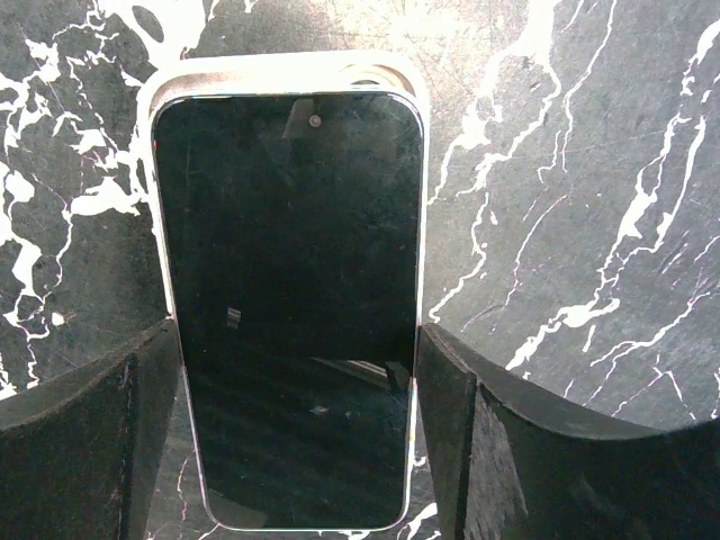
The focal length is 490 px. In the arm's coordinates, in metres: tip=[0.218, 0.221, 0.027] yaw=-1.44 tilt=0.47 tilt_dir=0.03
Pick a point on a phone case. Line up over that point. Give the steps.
Phone case: pixel (285, 70)
Going straight down, the gripper lands at: (298, 332)
Error right in the picture ≈ -0.001 m
Error up in the picture ≈ 0.074 m
Picture right, in the arm's axes = (cos(yaw), sin(yaw)) = (cos(-1.44), sin(-1.44)) = (0.130, -0.991)
Picture up, in the arm's axes = (-sin(yaw), cos(yaw)) = (0.991, 0.130)
Move = error right × picture right + error up × picture up = -0.001 × (0.130, -0.991) + 0.074 × (0.991, 0.130) = (0.073, 0.011) m
Goal = tip + move = (0.218, 0.221) + (0.073, 0.011) = (0.291, 0.232) m
Distance to move = √(0.073² + 0.011²) = 0.074 m
Already lined up (within 0.02 m)? 0.074 ≥ 0.02, so no
